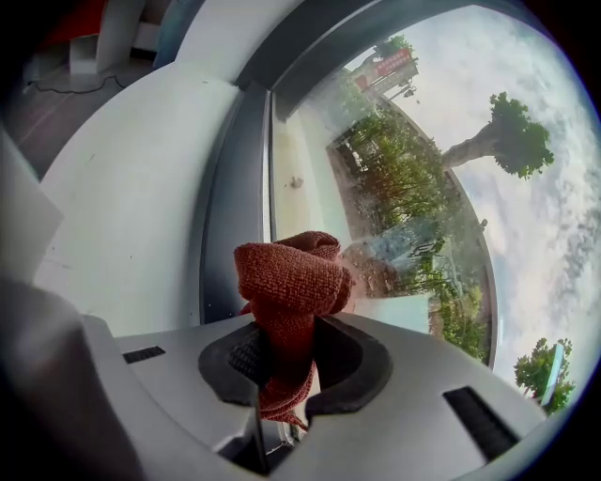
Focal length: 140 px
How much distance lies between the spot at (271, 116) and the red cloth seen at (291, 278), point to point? Approx. 39.0cm.
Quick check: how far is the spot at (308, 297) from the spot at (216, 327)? Approx. 5.6cm.
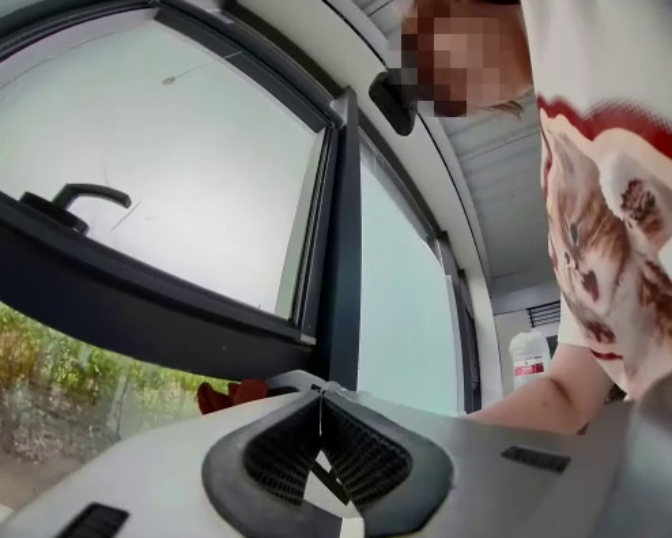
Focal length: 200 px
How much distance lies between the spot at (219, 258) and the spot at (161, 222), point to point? Approx. 9.9cm.
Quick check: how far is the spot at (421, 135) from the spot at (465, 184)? Approx. 64.7cm.
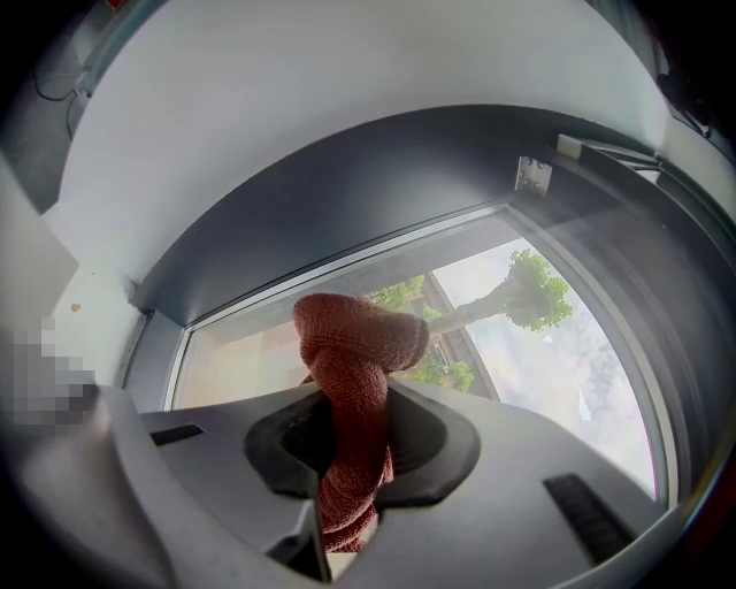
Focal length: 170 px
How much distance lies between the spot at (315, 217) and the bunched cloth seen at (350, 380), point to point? Approx. 15.2cm.
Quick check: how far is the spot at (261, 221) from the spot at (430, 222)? Approx. 18.3cm.
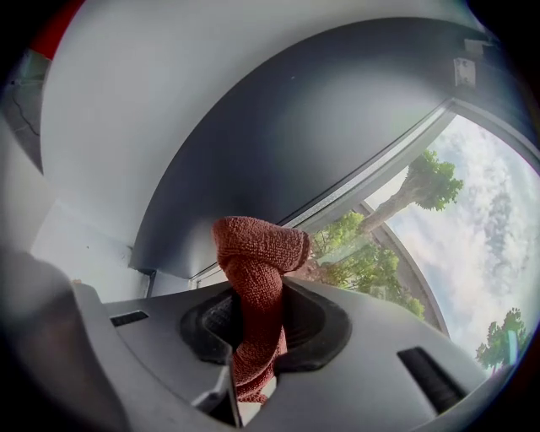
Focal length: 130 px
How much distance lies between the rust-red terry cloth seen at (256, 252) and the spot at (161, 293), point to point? Approx. 20.5cm.
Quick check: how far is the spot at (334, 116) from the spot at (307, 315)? Approx. 13.9cm.
